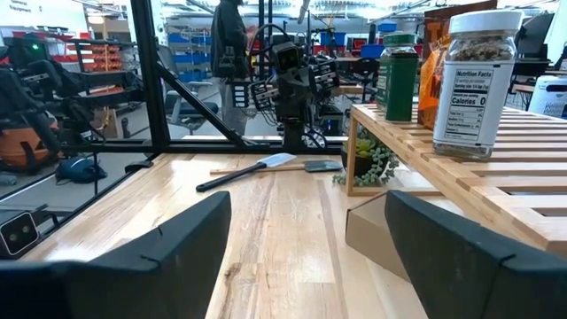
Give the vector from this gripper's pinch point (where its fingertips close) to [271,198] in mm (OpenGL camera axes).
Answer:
(-30, -54, -413)

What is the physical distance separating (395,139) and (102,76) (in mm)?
869

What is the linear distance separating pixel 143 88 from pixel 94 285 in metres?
0.778

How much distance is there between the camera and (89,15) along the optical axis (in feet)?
12.859

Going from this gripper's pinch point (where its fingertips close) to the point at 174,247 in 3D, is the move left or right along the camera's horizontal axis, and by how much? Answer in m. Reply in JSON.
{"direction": "left", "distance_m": 0.035}

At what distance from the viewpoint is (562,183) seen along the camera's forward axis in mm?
187

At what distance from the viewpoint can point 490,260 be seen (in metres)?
0.060

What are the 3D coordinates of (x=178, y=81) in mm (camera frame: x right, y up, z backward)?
(-261, 193, -723)

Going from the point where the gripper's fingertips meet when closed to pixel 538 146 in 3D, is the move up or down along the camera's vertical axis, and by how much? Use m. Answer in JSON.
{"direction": "up", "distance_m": 0.030}

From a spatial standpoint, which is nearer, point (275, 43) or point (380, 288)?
point (380, 288)

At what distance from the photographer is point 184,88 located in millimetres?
726

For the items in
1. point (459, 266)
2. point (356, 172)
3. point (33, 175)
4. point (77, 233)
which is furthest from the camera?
point (33, 175)

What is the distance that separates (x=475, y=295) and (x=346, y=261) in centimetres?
31.7

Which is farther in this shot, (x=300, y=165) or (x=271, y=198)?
(x=300, y=165)

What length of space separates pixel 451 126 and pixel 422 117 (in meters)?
0.111

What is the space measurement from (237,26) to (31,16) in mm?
3244

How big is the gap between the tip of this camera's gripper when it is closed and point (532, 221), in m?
0.119

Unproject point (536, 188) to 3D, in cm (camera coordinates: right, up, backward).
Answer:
(16.1, -1.9, -18.1)

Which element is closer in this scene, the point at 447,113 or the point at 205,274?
the point at 205,274

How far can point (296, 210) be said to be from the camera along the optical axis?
48.4cm

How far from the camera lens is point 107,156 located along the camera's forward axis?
807mm

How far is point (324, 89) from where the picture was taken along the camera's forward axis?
0.614 m

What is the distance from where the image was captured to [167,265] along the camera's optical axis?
61mm

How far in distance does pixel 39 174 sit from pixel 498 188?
11.138ft

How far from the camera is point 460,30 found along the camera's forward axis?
0.208 meters

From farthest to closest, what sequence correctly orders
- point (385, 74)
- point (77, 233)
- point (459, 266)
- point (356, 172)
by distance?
point (356, 172)
point (77, 233)
point (385, 74)
point (459, 266)

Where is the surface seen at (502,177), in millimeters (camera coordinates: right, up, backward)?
(150, -13, -194)
